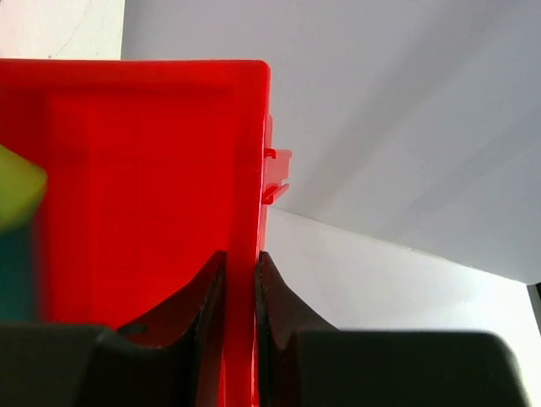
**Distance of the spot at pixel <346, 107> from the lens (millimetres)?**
Measured from the camera, the spot at pixel <346, 107> is 508 millimetres away.

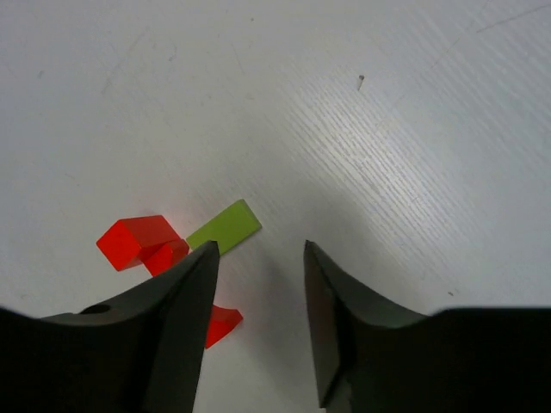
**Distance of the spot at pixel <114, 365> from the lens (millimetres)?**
Measured from the camera, the spot at pixel <114, 365> is 56 millimetres away.

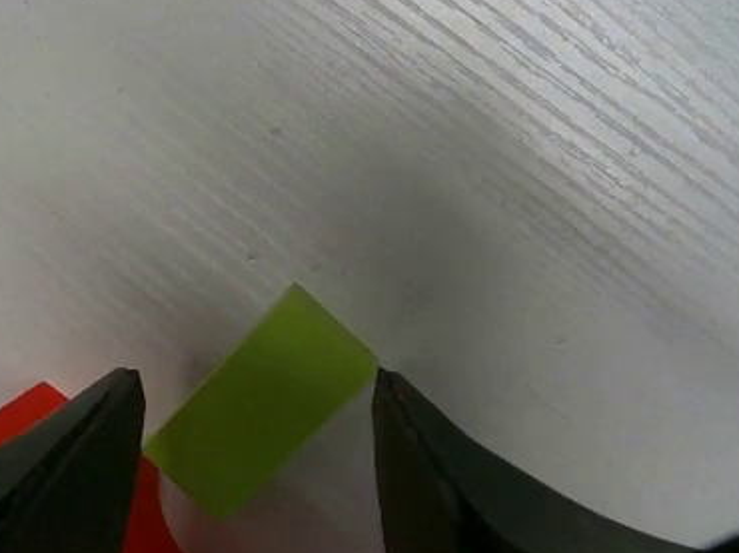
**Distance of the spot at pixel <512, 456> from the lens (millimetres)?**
Measured from the camera, the spot at pixel <512, 456> is 173 millimetres away.

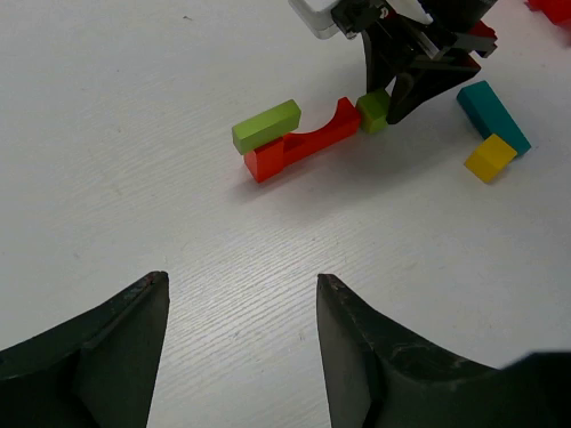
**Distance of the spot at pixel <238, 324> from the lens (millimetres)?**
Measured from the camera, the spot at pixel <238, 324> is 336 millimetres away.

